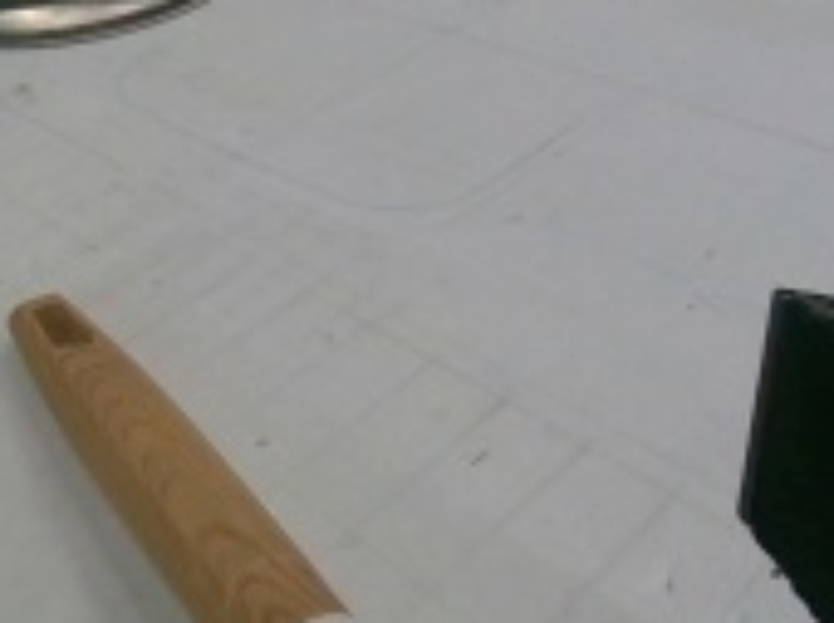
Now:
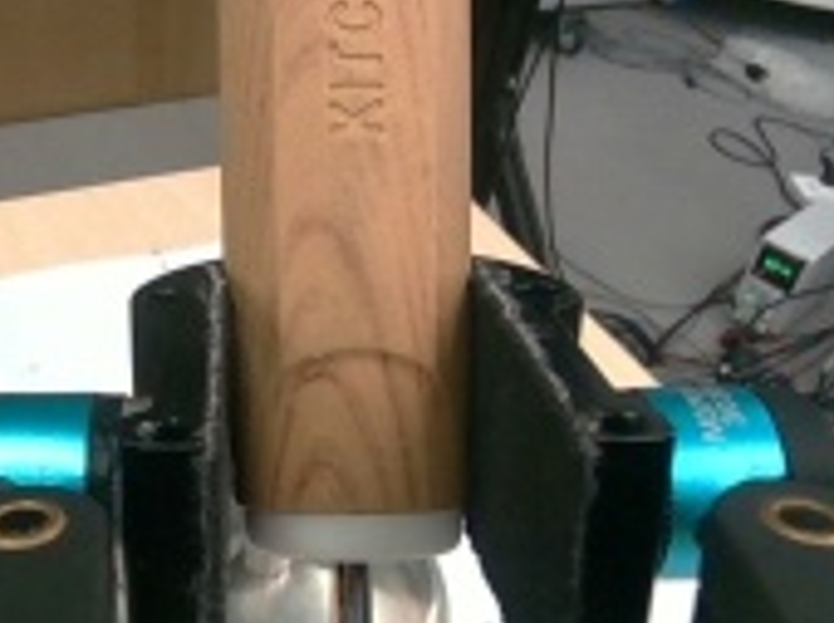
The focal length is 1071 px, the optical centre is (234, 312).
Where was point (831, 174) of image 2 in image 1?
out of view
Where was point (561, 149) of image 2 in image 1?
out of view
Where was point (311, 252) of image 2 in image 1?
out of view
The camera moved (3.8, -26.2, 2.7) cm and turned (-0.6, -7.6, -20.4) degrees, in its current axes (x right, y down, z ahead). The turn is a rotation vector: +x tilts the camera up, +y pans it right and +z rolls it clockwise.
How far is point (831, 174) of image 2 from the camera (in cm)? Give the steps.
Match in image 1: out of view, so can't triangulate
Estimated depth ~ 206.7 cm
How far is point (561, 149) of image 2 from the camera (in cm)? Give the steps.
Match in image 1: out of view, so can't triangulate
Estimated depth ~ 208.0 cm
